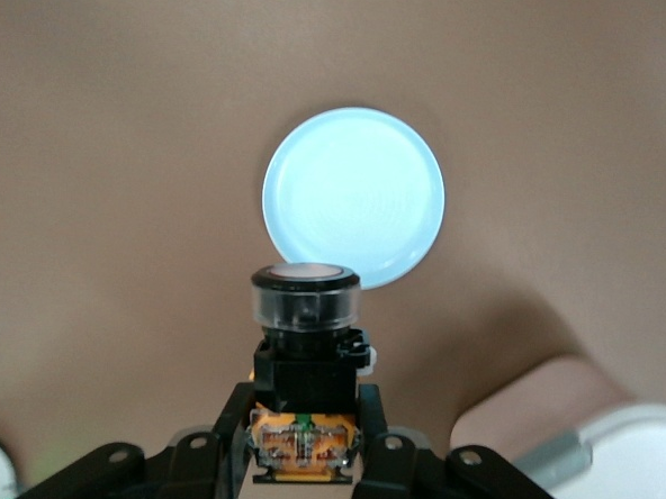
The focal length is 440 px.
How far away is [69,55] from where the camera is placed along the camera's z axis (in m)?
0.431

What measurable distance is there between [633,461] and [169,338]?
0.480 m

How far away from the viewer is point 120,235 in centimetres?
48.0

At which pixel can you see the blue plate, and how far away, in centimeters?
(352, 197), 45.8 centimeters

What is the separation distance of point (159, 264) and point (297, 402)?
39.9 cm

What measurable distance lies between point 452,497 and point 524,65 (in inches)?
16.92

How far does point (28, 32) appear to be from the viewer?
0.426 meters

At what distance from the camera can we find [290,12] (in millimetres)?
417

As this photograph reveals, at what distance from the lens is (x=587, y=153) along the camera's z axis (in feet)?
1.460

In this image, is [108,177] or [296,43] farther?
[108,177]

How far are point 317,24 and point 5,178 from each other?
0.368 metres

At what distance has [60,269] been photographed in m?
0.492

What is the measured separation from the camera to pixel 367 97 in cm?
43.6

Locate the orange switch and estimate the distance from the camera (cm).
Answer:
(305, 361), 13.5 cm

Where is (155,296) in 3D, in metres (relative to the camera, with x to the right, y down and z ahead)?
(-0.203, 0.054, 0.498)

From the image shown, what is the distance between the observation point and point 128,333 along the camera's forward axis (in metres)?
0.512

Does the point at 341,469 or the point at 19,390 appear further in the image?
the point at 19,390

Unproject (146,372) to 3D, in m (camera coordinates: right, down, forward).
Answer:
(-0.227, 0.150, 0.526)
